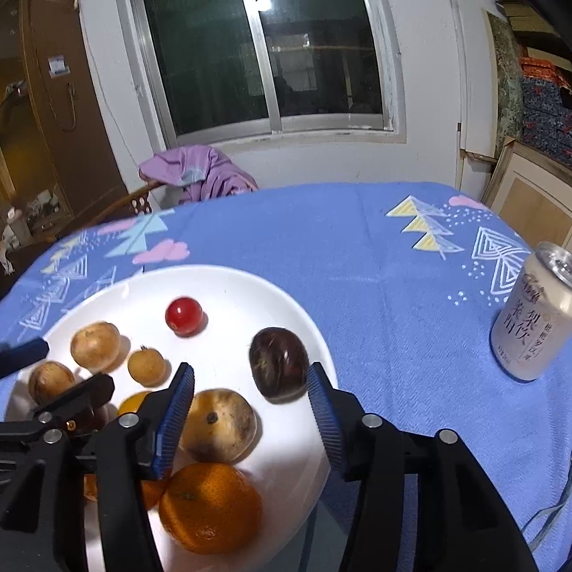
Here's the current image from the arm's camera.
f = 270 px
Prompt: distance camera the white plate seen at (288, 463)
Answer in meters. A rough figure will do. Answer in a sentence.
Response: From the lens, the white plate seen at (288, 463) is about 0.13 meters away.

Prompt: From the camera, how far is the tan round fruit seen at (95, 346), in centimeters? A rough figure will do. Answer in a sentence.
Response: The tan round fruit seen at (95, 346) sits 18 centimeters from the camera.

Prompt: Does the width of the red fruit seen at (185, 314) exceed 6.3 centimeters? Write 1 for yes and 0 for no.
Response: 0

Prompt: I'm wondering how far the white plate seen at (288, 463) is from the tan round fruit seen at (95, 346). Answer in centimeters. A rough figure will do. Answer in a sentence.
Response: The segment joining the tan round fruit seen at (95, 346) and the white plate seen at (288, 463) has a length of 16 centimeters.

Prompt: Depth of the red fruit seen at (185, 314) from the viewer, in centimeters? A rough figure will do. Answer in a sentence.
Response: In this image, the depth of the red fruit seen at (185, 314) is roughly 20 centimeters.

